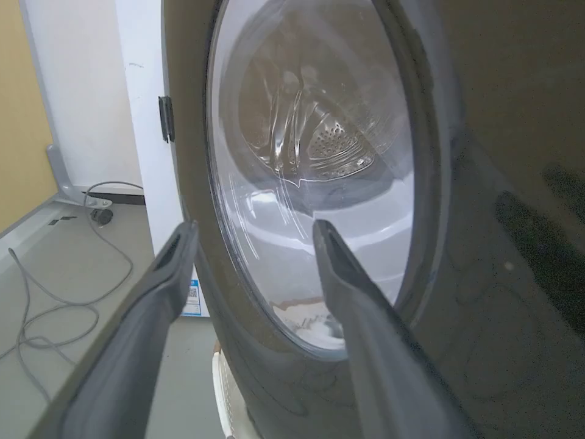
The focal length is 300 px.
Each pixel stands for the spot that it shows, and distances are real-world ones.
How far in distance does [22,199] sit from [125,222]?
0.308 metres

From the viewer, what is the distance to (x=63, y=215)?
3.248 ft

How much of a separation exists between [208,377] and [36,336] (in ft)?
1.333

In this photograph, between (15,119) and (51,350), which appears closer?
(51,350)

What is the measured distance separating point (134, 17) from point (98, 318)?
634mm

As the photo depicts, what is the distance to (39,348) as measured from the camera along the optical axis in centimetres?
57.5

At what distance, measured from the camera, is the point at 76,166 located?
3.264ft

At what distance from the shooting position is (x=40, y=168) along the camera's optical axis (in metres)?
0.872

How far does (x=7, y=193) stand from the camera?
0.761 meters

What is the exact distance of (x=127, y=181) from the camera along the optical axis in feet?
3.404

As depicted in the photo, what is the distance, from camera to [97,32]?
77.6cm

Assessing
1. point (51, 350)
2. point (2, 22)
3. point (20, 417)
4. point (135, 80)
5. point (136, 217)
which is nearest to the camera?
point (135, 80)

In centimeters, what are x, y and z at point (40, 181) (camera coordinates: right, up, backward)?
(-82.8, 12.4, -87.8)

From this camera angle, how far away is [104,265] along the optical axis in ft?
2.631

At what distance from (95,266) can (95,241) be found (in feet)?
0.414

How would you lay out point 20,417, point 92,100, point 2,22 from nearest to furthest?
point 20,417 < point 2,22 < point 92,100

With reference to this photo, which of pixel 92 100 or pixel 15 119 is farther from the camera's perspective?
pixel 92 100

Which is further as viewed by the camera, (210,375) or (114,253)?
(114,253)

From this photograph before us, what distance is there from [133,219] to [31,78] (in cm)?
53.3

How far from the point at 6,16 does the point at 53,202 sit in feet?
1.895

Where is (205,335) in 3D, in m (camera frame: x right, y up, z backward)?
(-0.195, -0.260, -0.652)

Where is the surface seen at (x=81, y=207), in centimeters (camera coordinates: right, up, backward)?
(-79.5, 4.5, -103.4)

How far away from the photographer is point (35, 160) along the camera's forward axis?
2.775 feet
